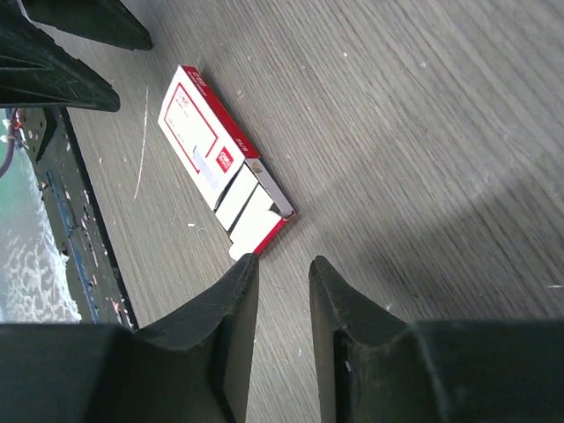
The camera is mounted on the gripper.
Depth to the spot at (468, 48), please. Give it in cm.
around 11.7 centimeters
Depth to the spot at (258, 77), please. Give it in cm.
around 18.1 centimeters
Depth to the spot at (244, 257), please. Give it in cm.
around 13.8 centimeters
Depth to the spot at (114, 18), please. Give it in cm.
around 22.9 centimeters
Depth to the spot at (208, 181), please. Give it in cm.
around 19.5 centimeters
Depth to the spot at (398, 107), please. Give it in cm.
around 13.4 centimeters
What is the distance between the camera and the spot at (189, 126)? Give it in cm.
around 20.0 centimeters
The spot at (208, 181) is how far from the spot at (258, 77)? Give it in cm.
around 5.7 centimeters
